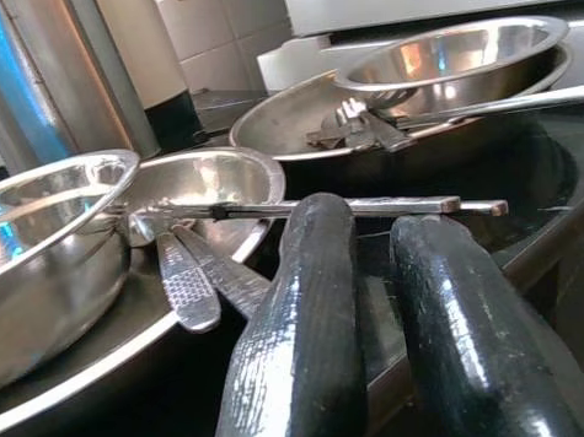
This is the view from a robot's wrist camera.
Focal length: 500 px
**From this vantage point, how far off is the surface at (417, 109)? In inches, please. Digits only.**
9.6

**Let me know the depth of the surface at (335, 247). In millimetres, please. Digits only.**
77

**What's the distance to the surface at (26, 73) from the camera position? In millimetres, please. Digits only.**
330

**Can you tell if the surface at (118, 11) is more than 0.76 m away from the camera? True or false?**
False

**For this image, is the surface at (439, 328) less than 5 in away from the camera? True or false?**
True

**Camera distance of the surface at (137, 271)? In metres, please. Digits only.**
0.216

